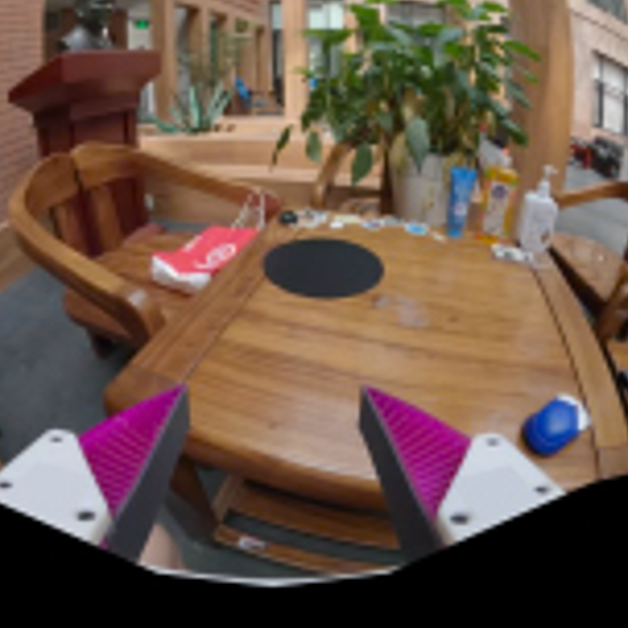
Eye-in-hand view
### Which of the two, the surface at (130, 266) or the surface at (39, 353), is further from the camera?
The surface at (39, 353).

### So how far away from us is the surface at (530, 117) in this picture?
Around 1375mm.

### Is the surface at (10, 328) more in the foreground than the surface at (117, 159)? Answer yes or no.
No.

### Determine whether the surface at (551, 229) is located at a distance greater than 380mm from the camera. Answer yes or no.
Yes.

### From the surface at (117, 266), how far is the surface at (130, 266)?
Around 41mm.

